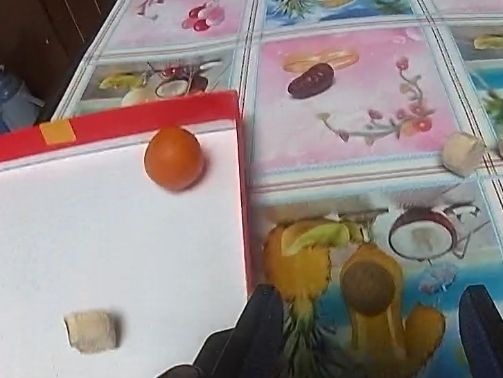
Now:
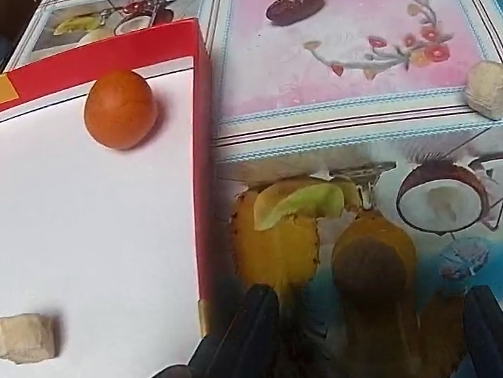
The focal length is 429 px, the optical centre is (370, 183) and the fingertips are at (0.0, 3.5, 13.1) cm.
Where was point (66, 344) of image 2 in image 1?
[126, 337]
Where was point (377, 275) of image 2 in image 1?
[374, 290]
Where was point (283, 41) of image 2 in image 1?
[301, 111]
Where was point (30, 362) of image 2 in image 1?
[94, 351]
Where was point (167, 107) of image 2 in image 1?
[210, 158]
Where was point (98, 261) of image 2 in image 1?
[156, 275]
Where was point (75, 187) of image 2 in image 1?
[133, 217]
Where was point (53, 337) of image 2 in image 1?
[115, 331]
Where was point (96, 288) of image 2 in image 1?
[154, 295]
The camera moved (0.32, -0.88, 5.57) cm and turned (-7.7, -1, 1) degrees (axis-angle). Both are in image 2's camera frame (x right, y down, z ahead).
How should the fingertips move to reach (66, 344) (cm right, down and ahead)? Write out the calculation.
Same point in image 1: (126, 337)
Lens distortion: too large to triangulate
Estimated depth ≈ 12.2 cm
Right of the camera ≈ -11.4 cm
Down from the camera ≈ 6.0 cm
From the fingertips = (right, down, depth) − fingertips = (-11.4, 6.0, 12.2) − (0.0, 3.5, 13.1) = (-11.4, 2.5, -0.9) cm
Between the fingers? no
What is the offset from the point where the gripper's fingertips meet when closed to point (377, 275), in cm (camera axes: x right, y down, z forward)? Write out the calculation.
Same point in image 1: (374, 290)
Lens distortion: small
With the camera's turn undone = (374, 290) rotated by (7.7, 1, -1) degrees = (383, 230)
Parallax in y = 230 − 275 = -45 px
Pixels from centre = 230 − 183 = 47 px
Depth = (focal length × move down − pixels from centre × move ahead) ÷ parallax = (429 × (-0.88) − 47 × 5.57) ÷ (-45) = (-377.52 − 261.79) ÷ (-45) = -639.31 ÷ (-45) = 14.2 cm
Right of the camera = (x − centre x) × depth ÷ focal length = (377 − 370) × 14.2 ÷ 429 = 0.2 cm
Down from the camera = (y − centre y) × depth ÷ focal length = (275 − 183) × 14.2 ÷ 429 = 3.0 cm
From the fingertips = (right, down, depth) − fingertips = (0.2, 3.0, 14.2) − (0.0, 3.5, 13.1) = (0.2, -0.5, 1.1) cm
Between the fingers? maybe
